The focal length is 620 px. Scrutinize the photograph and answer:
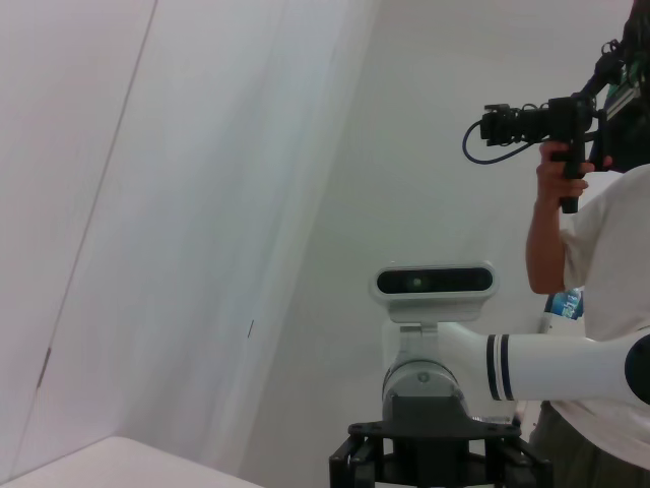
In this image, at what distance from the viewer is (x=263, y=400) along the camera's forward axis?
1707 mm

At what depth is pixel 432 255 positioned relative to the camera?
1.67 metres

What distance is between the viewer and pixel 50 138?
0.55 metres

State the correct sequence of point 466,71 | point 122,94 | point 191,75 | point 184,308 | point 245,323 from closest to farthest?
1. point 122,94
2. point 191,75
3. point 184,308
4. point 245,323
5. point 466,71

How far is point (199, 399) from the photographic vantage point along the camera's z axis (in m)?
1.19

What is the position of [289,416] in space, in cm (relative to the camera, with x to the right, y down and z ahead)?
(-7.7, 46.2, 168.8)

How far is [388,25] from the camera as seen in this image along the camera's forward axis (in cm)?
167.6

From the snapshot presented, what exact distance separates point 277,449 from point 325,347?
309mm

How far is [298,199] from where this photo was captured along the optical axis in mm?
1456

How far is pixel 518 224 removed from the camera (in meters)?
1.64

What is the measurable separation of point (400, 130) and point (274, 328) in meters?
0.63

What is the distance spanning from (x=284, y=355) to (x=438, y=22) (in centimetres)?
98.5

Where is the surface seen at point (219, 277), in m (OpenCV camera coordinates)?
(-0.173, 0.053, 1.089)

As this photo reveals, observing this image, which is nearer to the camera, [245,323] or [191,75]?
[191,75]

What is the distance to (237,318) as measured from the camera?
1.27 m

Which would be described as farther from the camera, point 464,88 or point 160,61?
point 464,88

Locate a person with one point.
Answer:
(595, 275)

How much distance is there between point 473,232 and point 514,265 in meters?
0.14
